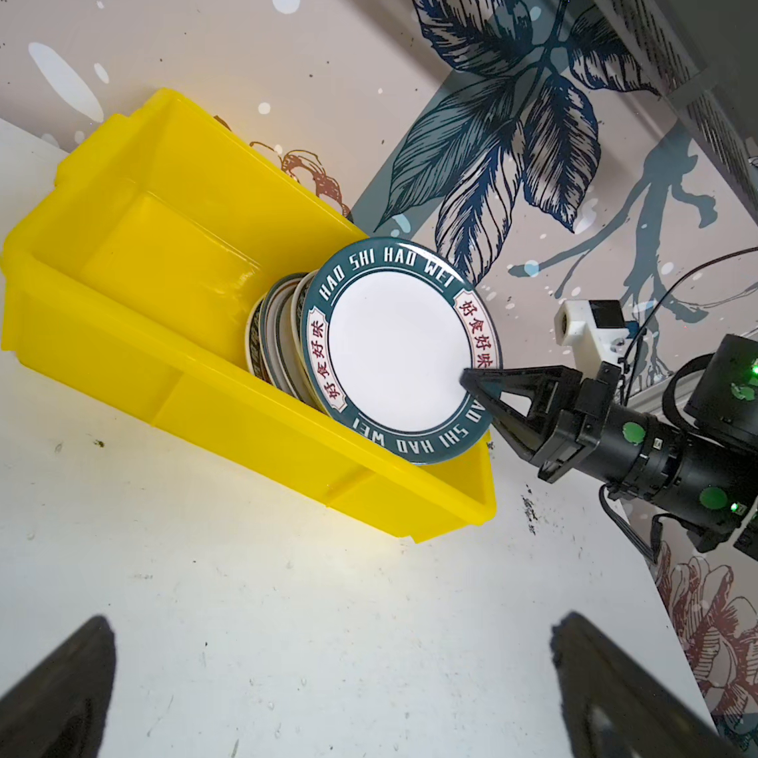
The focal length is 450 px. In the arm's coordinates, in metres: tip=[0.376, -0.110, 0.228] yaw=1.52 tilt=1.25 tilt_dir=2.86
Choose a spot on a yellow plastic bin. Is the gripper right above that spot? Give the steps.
Yellow plastic bin: pixel (124, 377)
Where the gripper would land: (82, 734)
Error right in the picture ≈ -0.042 m (measured in the arm's xy plane; from this camera angle, the point appears right of the landing spot)
Error up in the picture ≈ 0.165 m
Picture right, in the arm's axes = (cos(yaw), sin(yaw)) = (cos(1.52), sin(1.52)) = (0.051, 0.999)
Picture up, in the arm's axes = (-sin(yaw), cos(yaw)) = (-0.999, 0.051)
Move = error right × picture right + error up × picture up = -0.042 × (0.051, 0.999) + 0.165 × (-0.999, 0.051) = (-0.167, -0.034) m
New position = tip + move = (0.376, -0.110) + (-0.167, -0.034) = (0.209, -0.144) m
Distance to move = √((-0.167)² + (-0.034)²) = 0.170 m
Lined up (within 0.02 m)? 0.170 ≥ 0.02, so no
